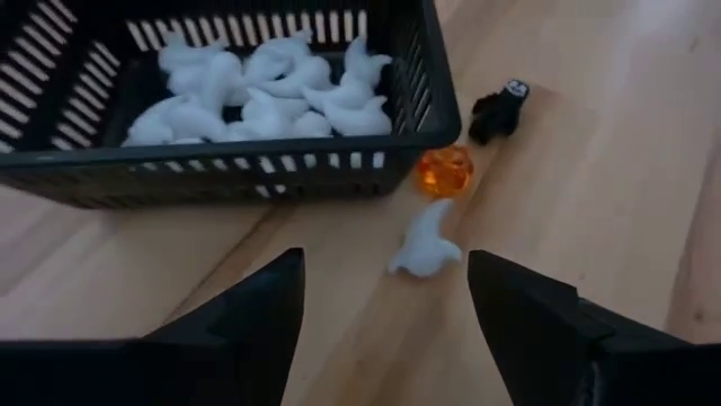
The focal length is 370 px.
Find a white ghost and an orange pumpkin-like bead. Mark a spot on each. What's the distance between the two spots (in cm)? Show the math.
White ghost: pixel (427, 245), depth: about 13.5 cm
Orange pumpkin-like bead: pixel (442, 173), depth: about 14.9 cm
Difference across the image: about 2.9 cm
Depth difference = 14.9 - 13.5 = 1.4 cm
Straight-line distance = sqrt(difference across the image^2 + depth difference^2) = sqrt(2.9^2 + 1.4^2) = 3.2 cm
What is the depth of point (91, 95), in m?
0.158
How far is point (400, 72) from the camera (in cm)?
14.9
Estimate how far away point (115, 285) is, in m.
0.134
